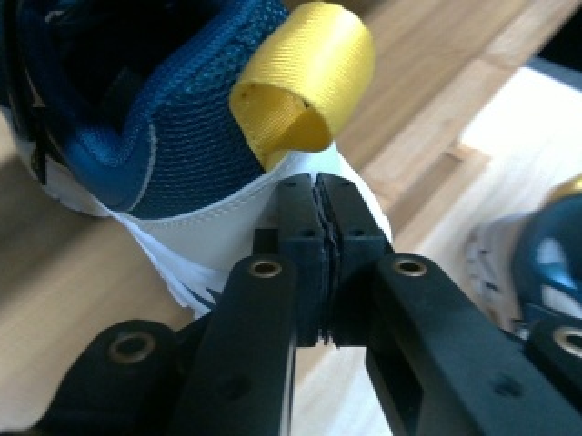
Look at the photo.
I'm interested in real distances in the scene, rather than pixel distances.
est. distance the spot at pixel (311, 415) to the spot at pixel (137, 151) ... 258 mm
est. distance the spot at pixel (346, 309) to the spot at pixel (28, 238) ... 188 mm
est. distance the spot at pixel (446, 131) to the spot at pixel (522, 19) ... 98 mm
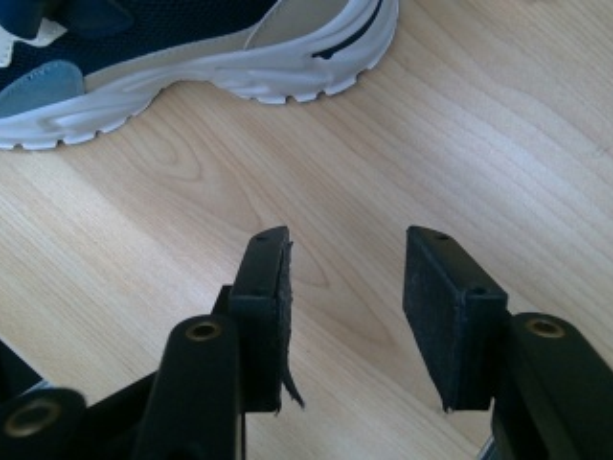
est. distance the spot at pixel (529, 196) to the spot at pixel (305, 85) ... 113 mm
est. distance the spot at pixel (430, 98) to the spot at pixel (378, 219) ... 61 mm
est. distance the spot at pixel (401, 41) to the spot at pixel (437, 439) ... 183 mm
